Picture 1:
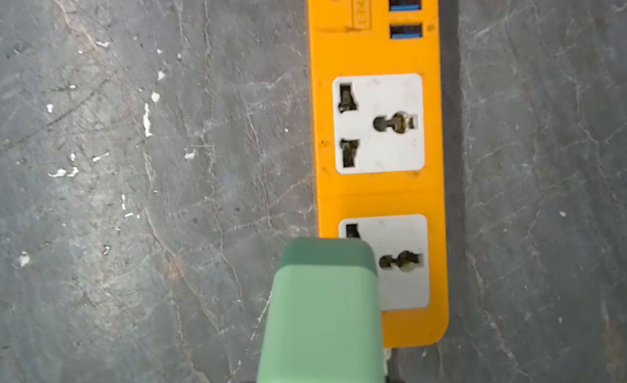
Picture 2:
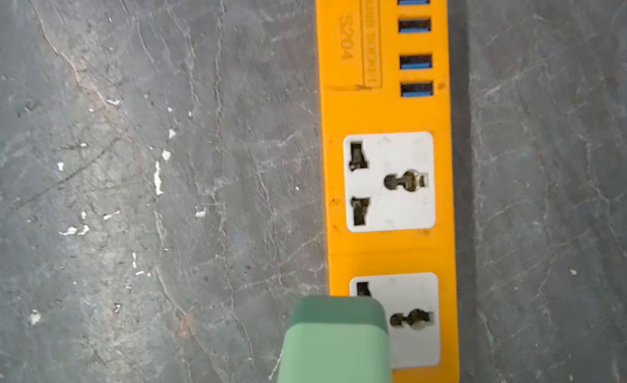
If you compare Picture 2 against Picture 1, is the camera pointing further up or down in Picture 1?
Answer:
down
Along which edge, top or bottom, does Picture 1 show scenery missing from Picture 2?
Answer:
bottom
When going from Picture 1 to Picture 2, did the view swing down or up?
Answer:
up
